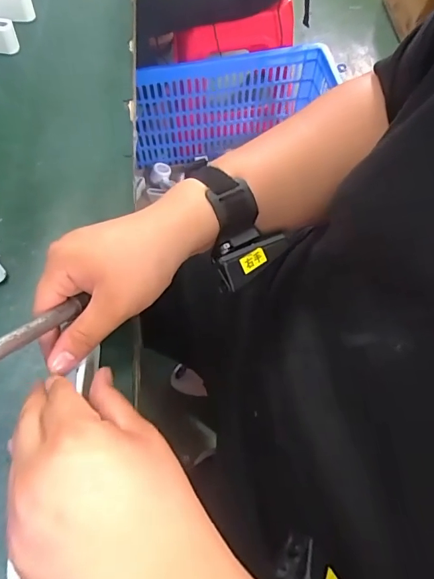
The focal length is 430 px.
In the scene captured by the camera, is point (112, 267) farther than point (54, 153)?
No

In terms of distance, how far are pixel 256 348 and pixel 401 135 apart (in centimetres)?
24.3

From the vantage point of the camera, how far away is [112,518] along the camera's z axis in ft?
0.727

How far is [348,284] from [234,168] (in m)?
0.123

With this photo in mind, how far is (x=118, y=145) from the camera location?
0.448 metres

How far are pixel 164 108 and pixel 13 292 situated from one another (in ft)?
2.805

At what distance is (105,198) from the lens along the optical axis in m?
0.419

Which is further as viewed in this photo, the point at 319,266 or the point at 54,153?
the point at 54,153

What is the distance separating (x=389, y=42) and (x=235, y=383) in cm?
164.3

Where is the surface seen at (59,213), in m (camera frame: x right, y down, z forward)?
(-0.159, -0.077, 0.410)

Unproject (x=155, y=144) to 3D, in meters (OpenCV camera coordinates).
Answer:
(-0.184, -0.432, 1.203)

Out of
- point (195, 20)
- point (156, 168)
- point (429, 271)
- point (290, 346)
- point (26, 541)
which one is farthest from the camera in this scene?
point (156, 168)

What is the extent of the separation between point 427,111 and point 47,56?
1.535 feet

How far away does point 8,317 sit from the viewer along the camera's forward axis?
0.375 meters

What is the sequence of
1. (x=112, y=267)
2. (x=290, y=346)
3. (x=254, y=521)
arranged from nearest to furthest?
(x=112, y=267), (x=290, y=346), (x=254, y=521)

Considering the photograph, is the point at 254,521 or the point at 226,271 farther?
the point at 254,521

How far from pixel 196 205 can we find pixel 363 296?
0.131 metres

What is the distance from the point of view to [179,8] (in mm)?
849

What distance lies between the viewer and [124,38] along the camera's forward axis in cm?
51.6

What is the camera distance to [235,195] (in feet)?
1.069

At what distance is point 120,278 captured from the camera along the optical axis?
300 mm

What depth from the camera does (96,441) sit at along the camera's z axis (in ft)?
0.744

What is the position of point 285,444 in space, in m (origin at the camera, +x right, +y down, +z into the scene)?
(0.050, 0.113, 0.370)
